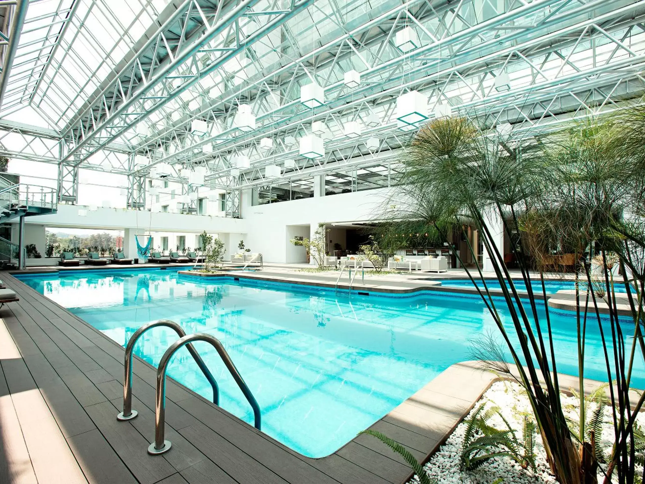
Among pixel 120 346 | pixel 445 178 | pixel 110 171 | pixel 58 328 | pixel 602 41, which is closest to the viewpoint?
pixel 445 178

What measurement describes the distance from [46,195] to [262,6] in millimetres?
10836

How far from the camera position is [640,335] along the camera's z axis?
1.21 m

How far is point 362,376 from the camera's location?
3998 millimetres

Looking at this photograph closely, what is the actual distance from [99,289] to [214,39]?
26.6 ft

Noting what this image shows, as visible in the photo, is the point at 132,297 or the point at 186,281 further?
the point at 186,281

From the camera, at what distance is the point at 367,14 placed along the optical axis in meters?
8.24

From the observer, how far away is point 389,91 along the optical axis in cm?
1064

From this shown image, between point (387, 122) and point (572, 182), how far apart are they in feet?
39.9

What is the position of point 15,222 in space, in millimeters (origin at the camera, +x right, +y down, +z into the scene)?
(-13882, -900, 16209)

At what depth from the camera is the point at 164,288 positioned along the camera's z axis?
11.1 metres

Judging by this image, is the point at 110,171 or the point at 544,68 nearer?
the point at 544,68

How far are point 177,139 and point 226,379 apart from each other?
586 inches

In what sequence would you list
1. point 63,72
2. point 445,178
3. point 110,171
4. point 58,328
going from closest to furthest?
point 445,178, point 58,328, point 63,72, point 110,171

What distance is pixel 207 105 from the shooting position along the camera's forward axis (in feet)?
46.7

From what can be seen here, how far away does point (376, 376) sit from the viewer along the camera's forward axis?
4005mm

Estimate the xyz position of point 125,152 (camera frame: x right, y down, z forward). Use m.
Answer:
(-11.17, -5.04, 20.29)

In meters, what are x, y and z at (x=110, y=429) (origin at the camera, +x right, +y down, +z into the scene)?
(-1.22, 1.08, 2.06)

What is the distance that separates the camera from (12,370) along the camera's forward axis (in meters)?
3.04

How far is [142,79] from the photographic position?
10403 millimetres

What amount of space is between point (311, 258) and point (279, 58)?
1130cm

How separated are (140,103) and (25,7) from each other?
25.8ft

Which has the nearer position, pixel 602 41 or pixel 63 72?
pixel 602 41
